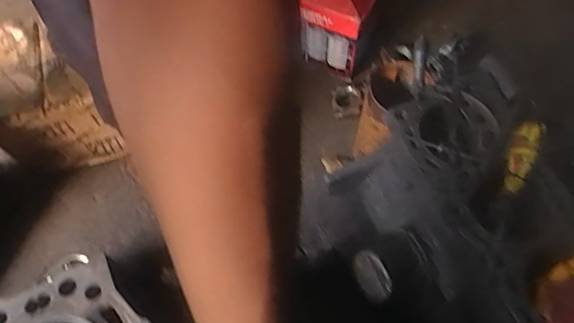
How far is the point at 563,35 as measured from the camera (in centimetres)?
112.0

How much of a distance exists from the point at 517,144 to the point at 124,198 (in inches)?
24.31

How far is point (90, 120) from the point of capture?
2.318 feet

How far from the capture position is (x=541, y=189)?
46.3cm

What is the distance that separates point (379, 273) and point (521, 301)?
141mm

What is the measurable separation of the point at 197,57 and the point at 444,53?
0.777 metres

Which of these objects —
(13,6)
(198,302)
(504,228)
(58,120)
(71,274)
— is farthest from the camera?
(13,6)

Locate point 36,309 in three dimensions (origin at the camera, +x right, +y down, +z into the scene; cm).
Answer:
(-21.0, 12.4, 37.1)

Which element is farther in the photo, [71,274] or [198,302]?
[71,274]

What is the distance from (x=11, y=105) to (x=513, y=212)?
699 millimetres

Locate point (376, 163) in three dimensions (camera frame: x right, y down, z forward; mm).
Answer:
(120, 2, 594)

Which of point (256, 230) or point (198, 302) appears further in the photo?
point (198, 302)

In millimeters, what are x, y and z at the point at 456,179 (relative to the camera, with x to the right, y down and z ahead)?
(179, 19, 466)

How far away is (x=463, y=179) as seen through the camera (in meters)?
0.465

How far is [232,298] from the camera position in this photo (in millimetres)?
193

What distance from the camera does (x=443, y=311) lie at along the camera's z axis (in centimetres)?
51.1

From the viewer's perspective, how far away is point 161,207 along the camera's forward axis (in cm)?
19.9

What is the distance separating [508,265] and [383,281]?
0.128 meters

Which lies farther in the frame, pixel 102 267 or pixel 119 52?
pixel 102 267

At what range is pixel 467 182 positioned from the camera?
46.2 cm

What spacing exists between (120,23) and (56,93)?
0.570 metres

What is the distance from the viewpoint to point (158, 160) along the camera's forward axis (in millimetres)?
188

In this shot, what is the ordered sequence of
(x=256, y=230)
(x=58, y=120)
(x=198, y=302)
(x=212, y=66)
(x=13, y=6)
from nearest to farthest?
(x=212, y=66), (x=256, y=230), (x=198, y=302), (x=58, y=120), (x=13, y=6)
